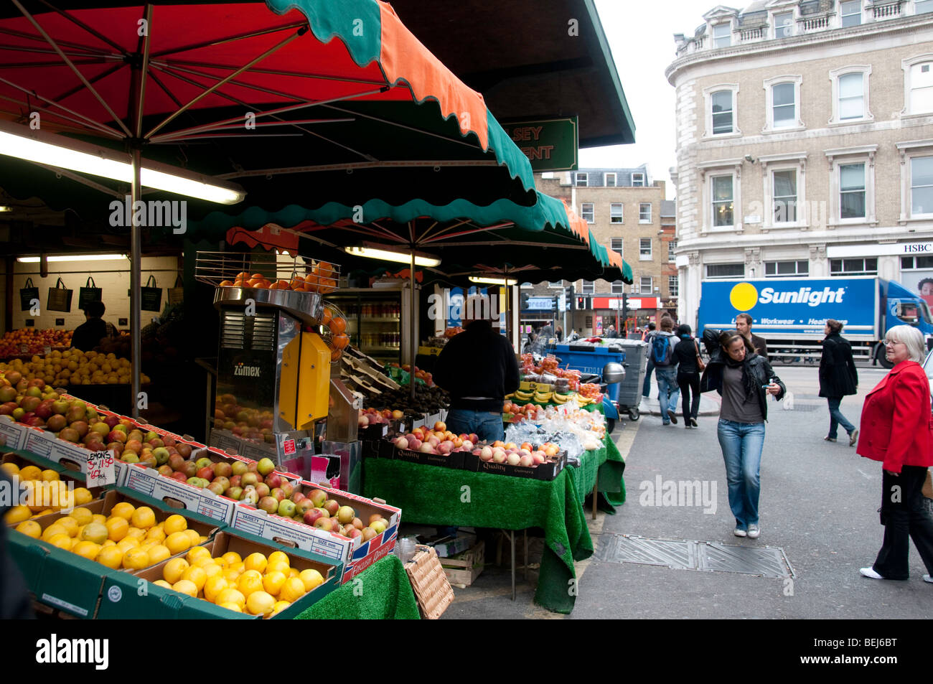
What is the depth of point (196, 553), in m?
2.600
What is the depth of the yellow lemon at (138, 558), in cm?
242.4
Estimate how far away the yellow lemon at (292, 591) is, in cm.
242.4
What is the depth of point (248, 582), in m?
2.434
